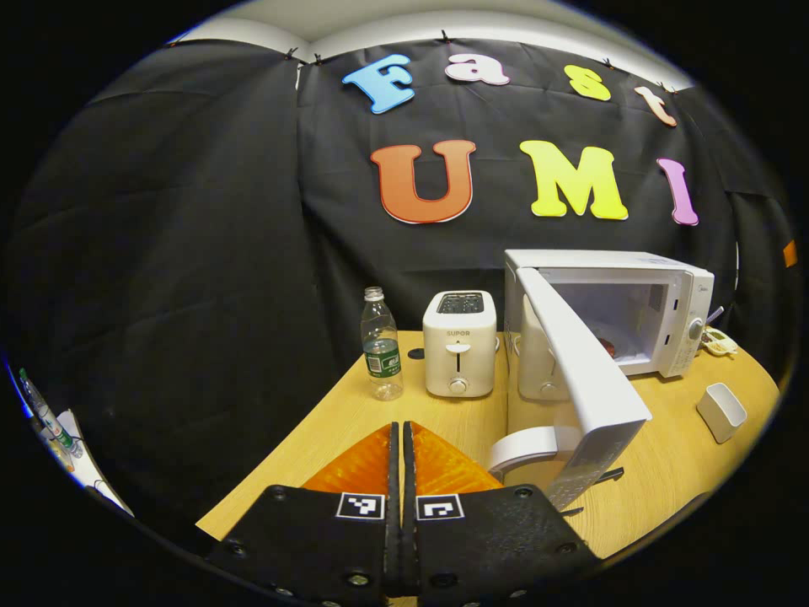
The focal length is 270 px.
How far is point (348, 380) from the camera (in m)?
0.502
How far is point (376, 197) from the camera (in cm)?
69.6
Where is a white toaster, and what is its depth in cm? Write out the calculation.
Position in the image: (458, 317)
Edge pixels: (424, 343), (495, 343)
Size in the image = 495 - 424 = 71 px
Real size ≈ 10.8 cm
Depth = focal length * real size / size in the image = 270 * 10.8 / 71 = 41.1 cm
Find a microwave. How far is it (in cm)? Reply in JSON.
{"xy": [570, 431], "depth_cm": 8.6}
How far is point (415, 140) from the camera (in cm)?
65.0
